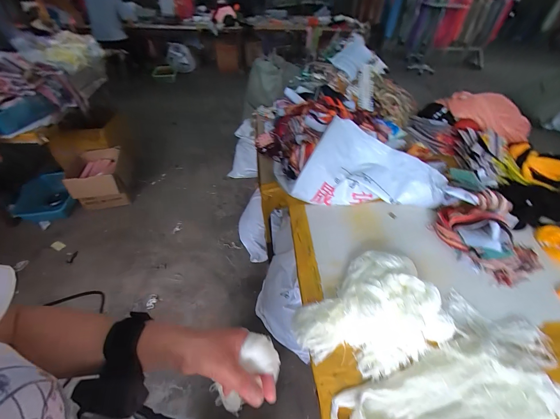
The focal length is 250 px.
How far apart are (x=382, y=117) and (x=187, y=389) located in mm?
1568

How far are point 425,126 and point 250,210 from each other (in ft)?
3.53

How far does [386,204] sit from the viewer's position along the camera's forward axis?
3.049ft

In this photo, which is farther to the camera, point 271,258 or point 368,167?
point 271,258

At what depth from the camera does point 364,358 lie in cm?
57.4

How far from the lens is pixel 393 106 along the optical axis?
1.32 m

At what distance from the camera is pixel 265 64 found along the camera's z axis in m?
1.87

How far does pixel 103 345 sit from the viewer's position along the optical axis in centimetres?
28.5

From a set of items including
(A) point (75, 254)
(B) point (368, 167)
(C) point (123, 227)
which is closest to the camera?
(B) point (368, 167)

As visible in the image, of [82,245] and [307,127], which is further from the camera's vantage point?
[82,245]

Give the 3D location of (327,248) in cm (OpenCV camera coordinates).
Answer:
(20.0, 16.4, 106.5)

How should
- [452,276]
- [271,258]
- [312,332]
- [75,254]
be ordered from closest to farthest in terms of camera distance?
[312,332]
[452,276]
[271,258]
[75,254]

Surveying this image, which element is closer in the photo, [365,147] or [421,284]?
[421,284]

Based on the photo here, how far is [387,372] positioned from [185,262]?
1.24 metres

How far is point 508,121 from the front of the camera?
1241 millimetres

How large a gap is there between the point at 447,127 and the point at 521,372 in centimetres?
108.1

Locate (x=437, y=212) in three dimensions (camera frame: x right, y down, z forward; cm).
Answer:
(54.0, 1.0, 87.3)

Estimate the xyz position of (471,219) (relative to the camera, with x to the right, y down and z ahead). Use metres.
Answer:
(0.577, 0.030, 0.767)

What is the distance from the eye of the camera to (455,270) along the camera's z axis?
2.577 feet

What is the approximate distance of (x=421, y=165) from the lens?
0.91 m

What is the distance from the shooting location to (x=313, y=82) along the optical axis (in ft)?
5.43

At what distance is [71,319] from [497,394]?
753 millimetres

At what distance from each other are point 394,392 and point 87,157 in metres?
2.24
